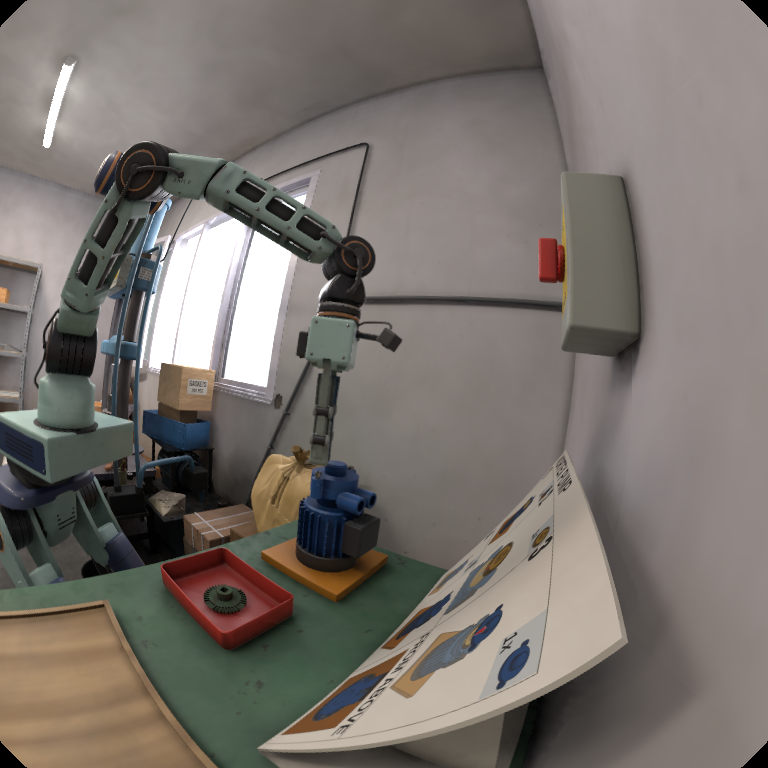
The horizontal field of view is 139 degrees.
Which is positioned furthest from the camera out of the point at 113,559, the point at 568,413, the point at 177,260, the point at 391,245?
the point at 177,260

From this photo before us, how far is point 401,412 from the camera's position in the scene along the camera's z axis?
110.6cm

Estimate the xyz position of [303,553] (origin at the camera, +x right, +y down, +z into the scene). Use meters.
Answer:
(-0.127, 0.268, 0.440)

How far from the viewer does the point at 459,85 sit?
1073 mm

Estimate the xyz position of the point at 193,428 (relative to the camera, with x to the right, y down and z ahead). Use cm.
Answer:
(-101.9, 23.8, 147.0)

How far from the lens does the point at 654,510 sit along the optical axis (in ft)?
0.488

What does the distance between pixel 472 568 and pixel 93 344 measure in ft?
2.300

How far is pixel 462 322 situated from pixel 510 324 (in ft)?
0.535

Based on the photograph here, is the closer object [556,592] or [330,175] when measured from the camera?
[556,592]

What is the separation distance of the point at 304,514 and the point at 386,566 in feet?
0.621

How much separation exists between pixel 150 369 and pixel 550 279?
293.7 cm

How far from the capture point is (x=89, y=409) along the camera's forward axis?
408 mm

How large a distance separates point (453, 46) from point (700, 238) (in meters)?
1.743

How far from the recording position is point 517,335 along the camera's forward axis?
93.5 cm

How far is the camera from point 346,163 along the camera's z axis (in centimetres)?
134.7

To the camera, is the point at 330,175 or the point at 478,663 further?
the point at 330,175

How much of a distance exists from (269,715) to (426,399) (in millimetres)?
972

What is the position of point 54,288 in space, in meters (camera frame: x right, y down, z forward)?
(-3.510, -1.017, 1.930)

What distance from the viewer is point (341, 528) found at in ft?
1.458

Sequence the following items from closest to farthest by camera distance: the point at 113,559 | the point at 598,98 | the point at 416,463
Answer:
the point at 598,98
the point at 113,559
the point at 416,463

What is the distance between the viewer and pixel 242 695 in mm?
178

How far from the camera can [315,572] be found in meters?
0.424
